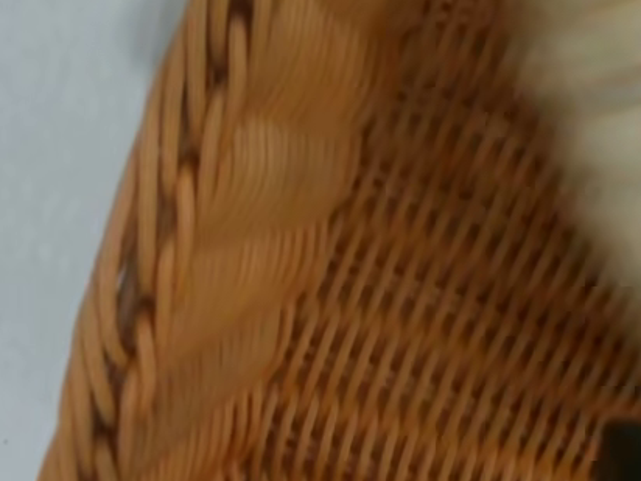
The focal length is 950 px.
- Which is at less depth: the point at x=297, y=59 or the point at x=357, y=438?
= point at x=297, y=59
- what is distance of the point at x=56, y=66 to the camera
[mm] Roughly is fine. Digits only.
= 257
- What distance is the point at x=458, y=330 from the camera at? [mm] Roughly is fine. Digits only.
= 250
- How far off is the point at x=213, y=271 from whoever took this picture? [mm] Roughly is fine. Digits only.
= 198
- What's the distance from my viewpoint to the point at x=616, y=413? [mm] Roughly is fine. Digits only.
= 252
